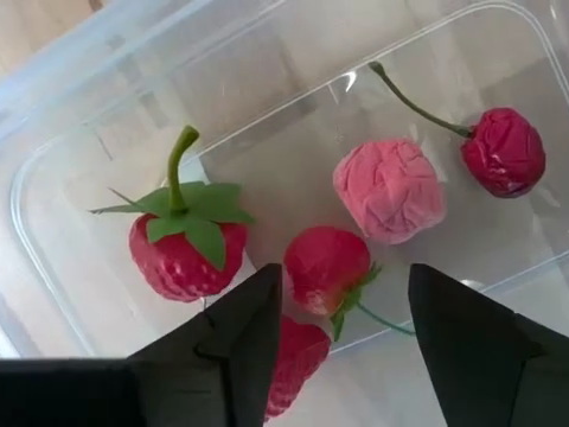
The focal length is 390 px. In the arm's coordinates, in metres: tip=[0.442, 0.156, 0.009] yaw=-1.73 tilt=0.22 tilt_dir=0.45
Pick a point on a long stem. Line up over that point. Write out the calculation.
Long stem: pixel (417, 107)
Going straight down, the gripper lands at: (353, 282)
Offset right in the image ≈ 0.017 m
Offset up in the image ≈ 0.050 m
Image right, in the arm's axes = (cos(yaw), sin(yaw)) = (cos(-1.73), sin(-1.73)) = (-0.159, -0.987)
Image up, in the arm's axes = (-sin(yaw), cos(yaw)) = (0.987, -0.159)
Move = offset right * image right + offset up * image up = 0.017 * (-0.159, -0.987) + 0.050 * (0.987, -0.159) = (0.047, -0.025) m
Target = tip + move = (0.442, 0.156) + (0.047, -0.025) = (0.489, 0.131) m
Distance to move = sqrt(0.047^2 + (-0.025)^2) = 0.053 m
Lined up before the move (within 0.02 m)? 0.053 >= 0.02, so no
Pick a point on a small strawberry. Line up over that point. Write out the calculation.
Small strawberry: pixel (327, 267)
Going straight down, the gripper lands at: (353, 282)
Offset right in the image ≈ -0.008 m
Offset up in the image ≈ 0.005 m
Image right, in the arm's axes = (cos(yaw), sin(yaw)) = (cos(-1.73), sin(-1.73)) = (-0.159, -0.987)
Image up, in the arm's axes = (-sin(yaw), cos(yaw)) = (0.987, -0.159)
Move = offset right * image right + offset up * image up = -0.008 * (-0.159, -0.987) + 0.005 * (0.987, -0.159) = (0.006, 0.007) m
Target = tip + move = (0.442, 0.156) + (0.006, 0.007) = (0.448, 0.163) m
Distance to move = sqrt(0.006^2 + 0.007^2) = 0.009 m
Lined up before the move (within 0.02 m)? 0.009 < 0.02, so yes
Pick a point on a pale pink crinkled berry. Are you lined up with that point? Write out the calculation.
Pale pink crinkled berry: pixel (388, 189)
Going straight down, the gripper lands at: (353, 282)
Offset right in the image ≈ 0.009 m
Offset up in the image ≈ 0.027 m
Image right, in the arm's axes = (cos(yaw), sin(yaw)) = (cos(-1.73), sin(-1.73)) = (-0.159, -0.987)
Image up, in the arm's axes = (-sin(yaw), cos(yaw)) = (0.987, -0.159)
Move = offset right * image right + offset up * image up = 0.009 * (-0.159, -0.987) + 0.027 * (0.987, -0.159) = (0.025, -0.013) m
Target = tip + move = (0.442, 0.156) + (0.025, -0.013) = (0.467, 0.143) m
Distance to move = sqrt(0.025^2 + (-0.013)^2) = 0.028 m
Lined up (within 0.02 m)? 0.028 >= 0.02, so no
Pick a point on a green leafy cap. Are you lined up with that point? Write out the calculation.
Green leafy cap: pixel (208, 241)
Going straight down, the gripper lands at: (353, 282)
Offset right in the image ≈ -0.039 m
Offset up in the image ≈ 0.014 m
Image right, in the arm's axes = (cos(yaw), sin(yaw)) = (cos(-1.73), sin(-1.73)) = (-0.159, -0.987)
Image up, in the arm's axes = (-sin(yaw), cos(yaw)) = (0.987, -0.159)
Move = offset right * image right + offset up * image up = -0.039 * (-0.159, -0.987) + 0.014 * (0.987, -0.159) = (0.020, 0.036) m
Target = tip + move = (0.442, 0.156) + (0.020, 0.036) = (0.462, 0.192) m
Distance to move = sqrt(0.020^2 + 0.036^2) = 0.041 m
Lined up (within 0.02 m)? 0.041 >= 0.02, so no
